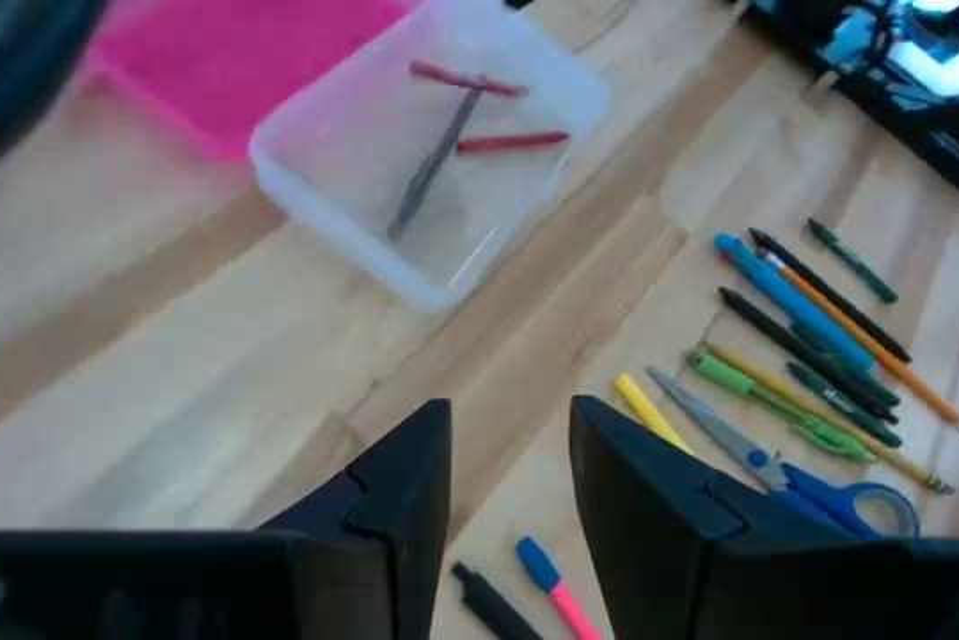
Sweeping the gripper from the image's left edge toward its right edge, which object does it meet first, the black pen at <823, 365> or the grey pen at <428, 169>?
=> the grey pen
Tapping the black pen at <823, 365> on its right side as the camera sees it: will that move the black pen at <823, 365> away from the grey pen at <428, 169>?
=> no
